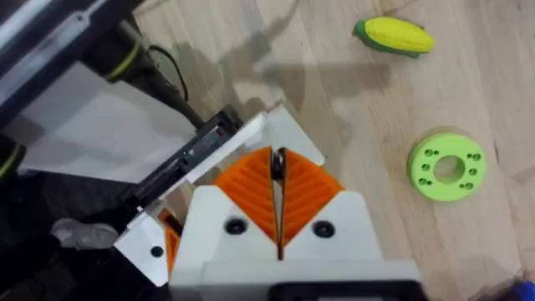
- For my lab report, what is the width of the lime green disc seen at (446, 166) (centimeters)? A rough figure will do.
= 9
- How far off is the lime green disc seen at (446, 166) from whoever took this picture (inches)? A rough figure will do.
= 16
